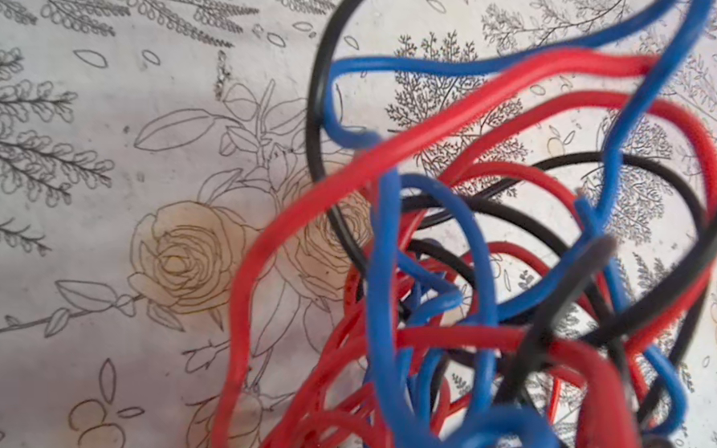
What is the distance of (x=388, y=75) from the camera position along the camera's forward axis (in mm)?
173

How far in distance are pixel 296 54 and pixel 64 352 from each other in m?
0.09

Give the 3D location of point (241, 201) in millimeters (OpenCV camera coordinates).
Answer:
(-30, -5, 145)

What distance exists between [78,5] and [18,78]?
0.87 inches

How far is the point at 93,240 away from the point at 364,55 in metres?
0.09

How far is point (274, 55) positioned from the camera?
0.16 metres

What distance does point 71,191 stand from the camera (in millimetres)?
128

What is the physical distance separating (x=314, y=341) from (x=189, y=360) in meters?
0.03

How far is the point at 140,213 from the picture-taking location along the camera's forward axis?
0.438 feet

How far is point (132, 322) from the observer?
0.13 metres

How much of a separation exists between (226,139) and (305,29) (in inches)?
1.63

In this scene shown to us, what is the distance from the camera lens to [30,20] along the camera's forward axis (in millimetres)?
130

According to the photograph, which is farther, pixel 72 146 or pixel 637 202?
pixel 637 202

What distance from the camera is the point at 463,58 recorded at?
189mm

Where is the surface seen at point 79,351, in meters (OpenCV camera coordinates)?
(-0.059, 0.026, 0.123)

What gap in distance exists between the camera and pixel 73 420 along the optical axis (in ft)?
0.40

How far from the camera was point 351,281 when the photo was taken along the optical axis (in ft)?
0.50

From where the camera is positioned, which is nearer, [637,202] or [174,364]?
[174,364]

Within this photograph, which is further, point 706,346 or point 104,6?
point 706,346

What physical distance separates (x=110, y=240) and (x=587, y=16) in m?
0.20

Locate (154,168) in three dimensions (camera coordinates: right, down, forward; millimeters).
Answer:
(-49, -13, 137)
